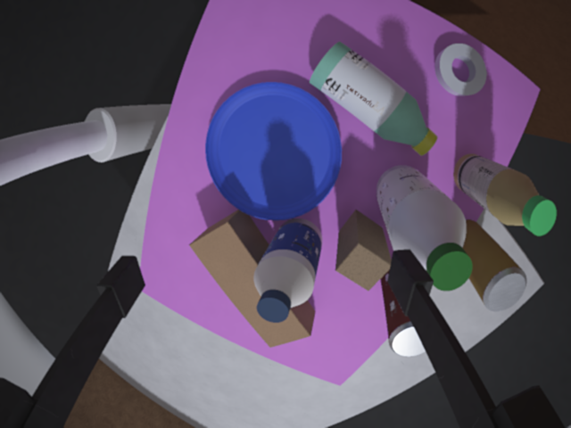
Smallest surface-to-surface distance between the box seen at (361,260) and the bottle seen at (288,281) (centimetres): 2.3
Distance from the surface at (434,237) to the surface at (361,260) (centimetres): 9.9
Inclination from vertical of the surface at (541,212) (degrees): 90
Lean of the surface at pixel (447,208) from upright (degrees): 28
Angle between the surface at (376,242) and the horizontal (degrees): 90
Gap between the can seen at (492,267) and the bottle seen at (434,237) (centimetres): 5.5
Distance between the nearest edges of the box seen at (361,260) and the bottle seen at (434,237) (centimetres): 1.9
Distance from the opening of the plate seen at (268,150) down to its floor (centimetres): 1.3
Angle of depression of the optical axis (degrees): 66
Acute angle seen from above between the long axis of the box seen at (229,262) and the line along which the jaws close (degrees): 59
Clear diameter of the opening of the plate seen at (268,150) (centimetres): 16.9
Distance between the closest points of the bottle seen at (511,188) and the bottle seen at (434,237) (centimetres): 3.8
